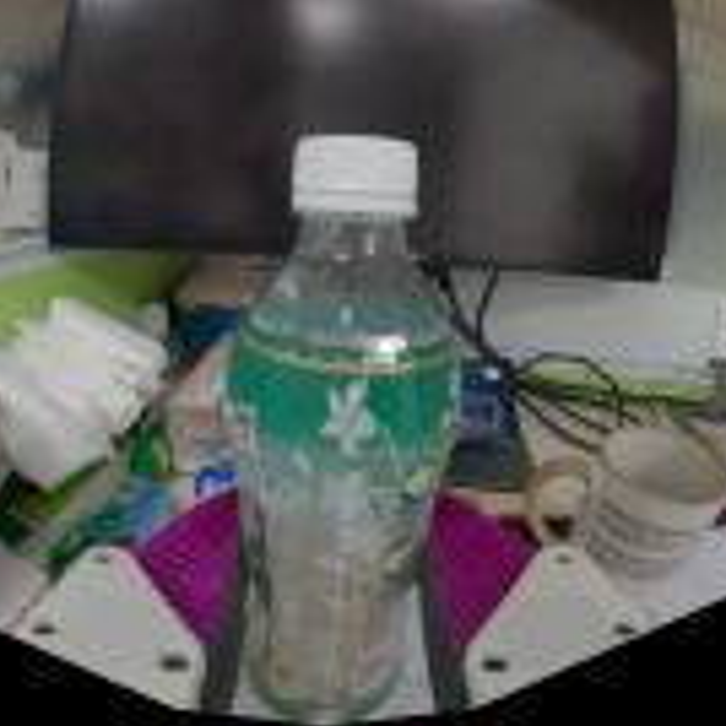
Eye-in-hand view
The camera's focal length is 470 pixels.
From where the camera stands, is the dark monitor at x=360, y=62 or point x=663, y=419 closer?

The dark monitor at x=360, y=62

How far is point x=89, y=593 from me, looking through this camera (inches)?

3.1in

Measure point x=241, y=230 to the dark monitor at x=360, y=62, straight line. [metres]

0.151m

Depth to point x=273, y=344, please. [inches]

3.6in

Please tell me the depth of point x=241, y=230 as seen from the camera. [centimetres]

32.2cm

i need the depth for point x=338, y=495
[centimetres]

9.7cm

